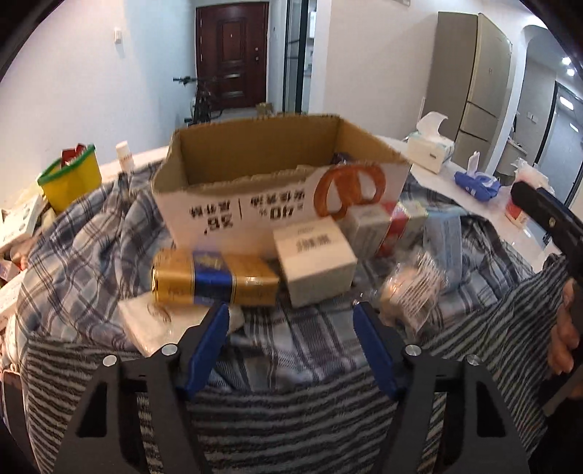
Does the white box seen at (315, 262) fit in 3 inches of space side to side? Answer: yes
At what distance from the camera does the striped towel seen at (284, 419) appear? In inches, please. Answer: It's 3.8 inches away.
For this image, determine the depth of the open cardboard box seen at (276, 175). In inches, please. Answer: Approximately 5.8 inches.
